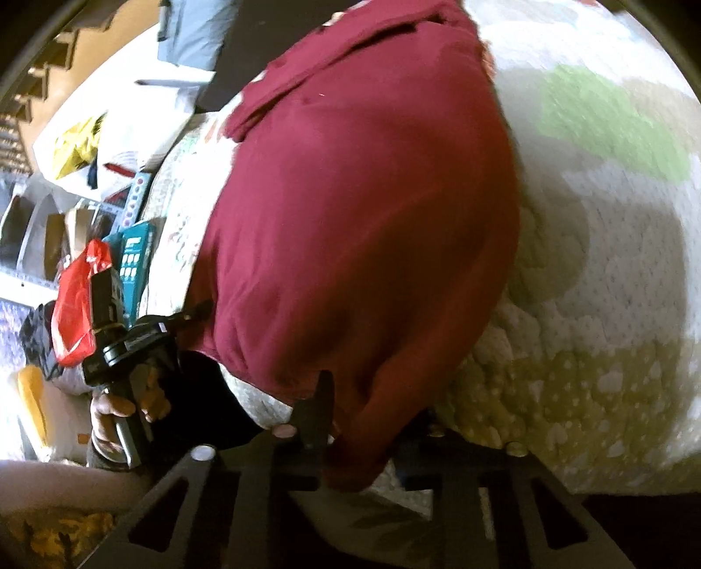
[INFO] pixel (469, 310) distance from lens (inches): 4
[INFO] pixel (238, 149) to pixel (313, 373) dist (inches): 14
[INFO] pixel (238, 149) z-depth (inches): 13
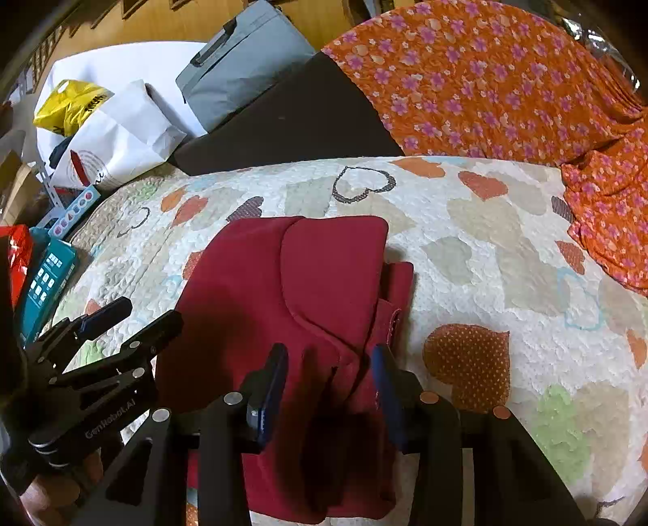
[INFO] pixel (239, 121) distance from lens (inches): 19
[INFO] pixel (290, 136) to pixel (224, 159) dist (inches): 8
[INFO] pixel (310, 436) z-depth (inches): 5
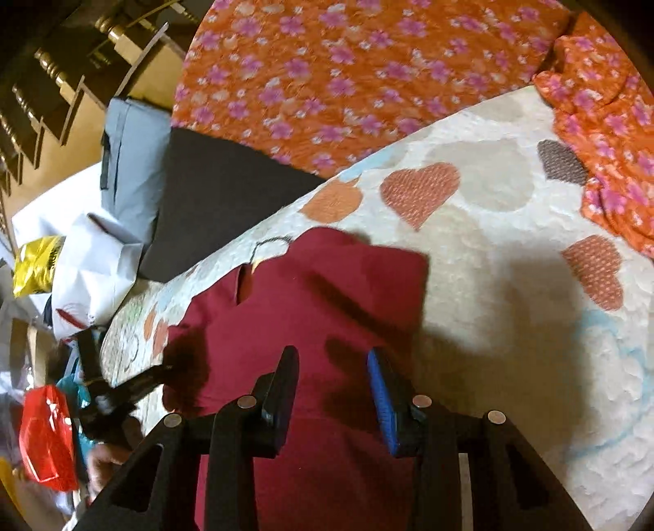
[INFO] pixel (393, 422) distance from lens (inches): 3
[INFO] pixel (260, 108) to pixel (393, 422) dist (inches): 16
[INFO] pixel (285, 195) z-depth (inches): 16
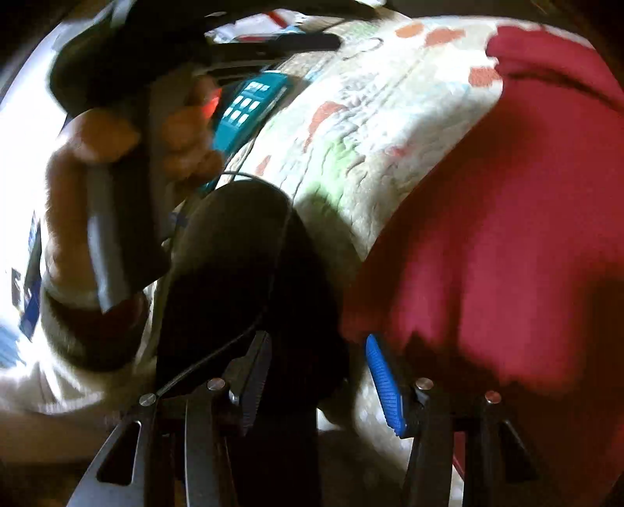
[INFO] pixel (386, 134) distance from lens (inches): 9
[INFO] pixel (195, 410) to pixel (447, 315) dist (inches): 6
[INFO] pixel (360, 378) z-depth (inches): 7
